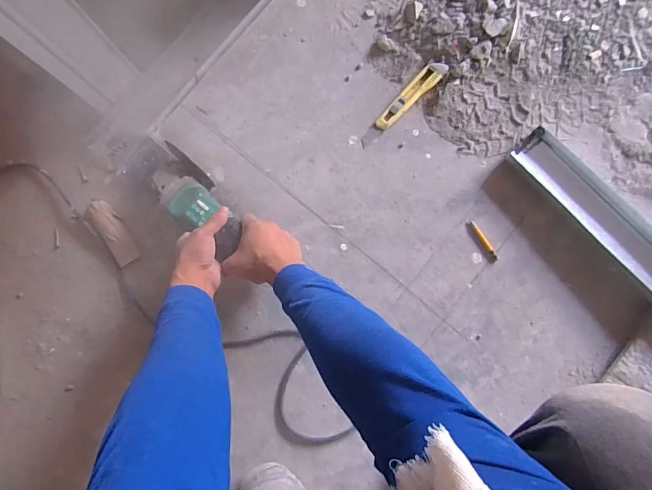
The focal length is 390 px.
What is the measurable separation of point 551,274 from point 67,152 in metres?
0.854

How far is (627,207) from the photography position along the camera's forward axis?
617mm

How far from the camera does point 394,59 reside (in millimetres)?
686

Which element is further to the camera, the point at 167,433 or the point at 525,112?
the point at 525,112

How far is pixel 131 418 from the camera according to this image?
1.043 feet

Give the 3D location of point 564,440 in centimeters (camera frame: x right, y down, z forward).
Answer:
(16.6, 13.6, 26.8)

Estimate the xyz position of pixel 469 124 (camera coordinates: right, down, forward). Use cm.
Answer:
(24.9, -20.9, 67.2)

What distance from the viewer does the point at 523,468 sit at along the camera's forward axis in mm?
249

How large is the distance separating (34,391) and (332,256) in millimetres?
550

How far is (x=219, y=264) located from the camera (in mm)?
564

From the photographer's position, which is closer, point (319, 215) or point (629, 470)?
point (629, 470)

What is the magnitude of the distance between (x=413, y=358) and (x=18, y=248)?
0.689 metres

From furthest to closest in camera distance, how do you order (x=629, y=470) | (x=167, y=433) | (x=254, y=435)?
(x=254, y=435) > (x=167, y=433) > (x=629, y=470)

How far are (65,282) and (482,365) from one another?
719mm

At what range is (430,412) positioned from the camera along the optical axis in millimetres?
302

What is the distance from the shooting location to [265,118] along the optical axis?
2.243 ft

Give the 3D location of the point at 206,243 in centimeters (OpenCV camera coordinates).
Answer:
(-16.9, -0.3, 54.8)

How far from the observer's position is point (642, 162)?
654 millimetres

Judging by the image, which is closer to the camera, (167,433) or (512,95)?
(167,433)

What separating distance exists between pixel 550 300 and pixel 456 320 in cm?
15.7

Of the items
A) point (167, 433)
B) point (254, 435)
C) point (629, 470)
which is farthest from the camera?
point (254, 435)

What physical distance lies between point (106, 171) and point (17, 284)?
0.242 meters

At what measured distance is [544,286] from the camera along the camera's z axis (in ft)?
2.108
